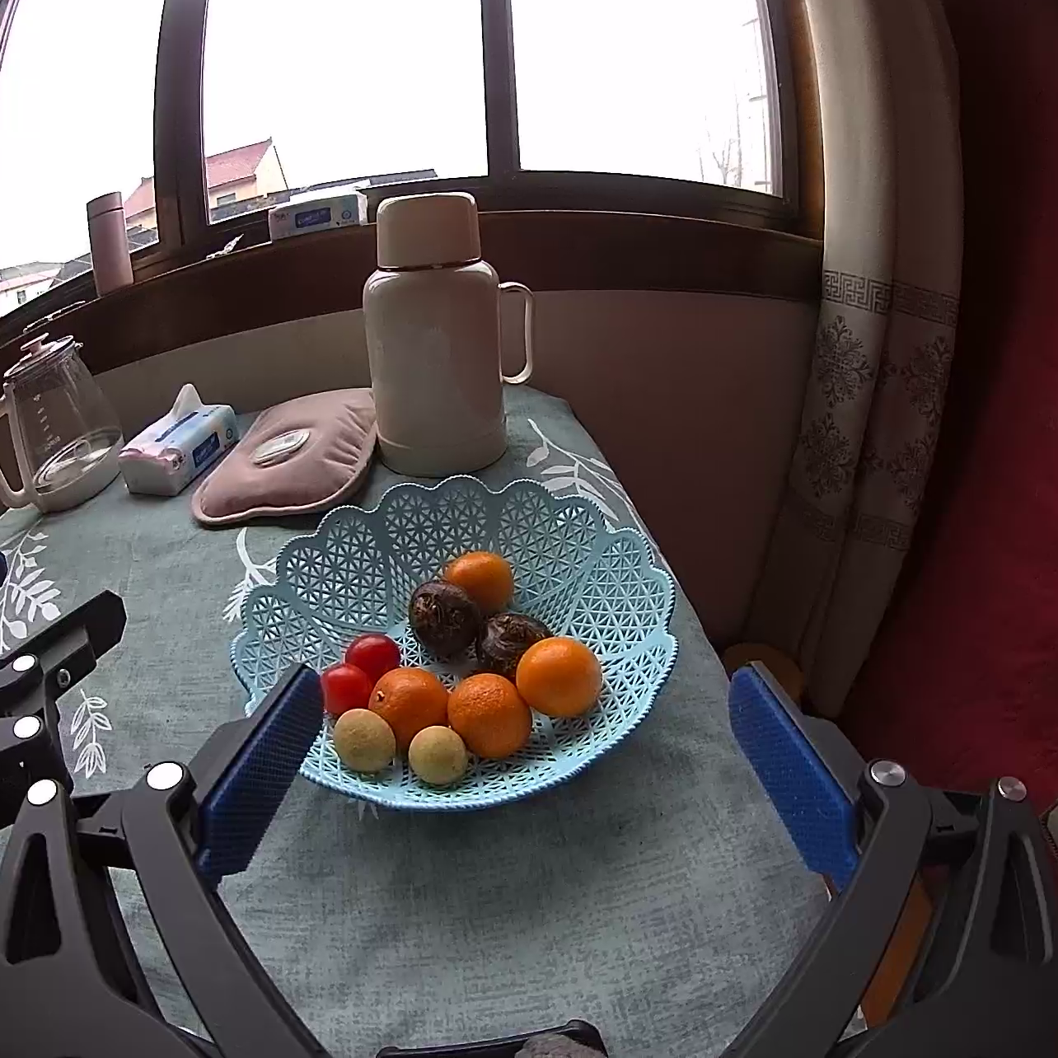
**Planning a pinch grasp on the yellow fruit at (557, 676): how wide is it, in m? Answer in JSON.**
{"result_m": 0.038}

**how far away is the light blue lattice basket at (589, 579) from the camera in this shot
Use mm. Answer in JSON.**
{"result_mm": 291}

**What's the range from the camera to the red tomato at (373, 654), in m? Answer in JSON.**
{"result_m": 0.247}

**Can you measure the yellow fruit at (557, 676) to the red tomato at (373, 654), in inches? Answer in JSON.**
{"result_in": 3.8}

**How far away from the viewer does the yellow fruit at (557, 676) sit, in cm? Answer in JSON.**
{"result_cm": 21.2}

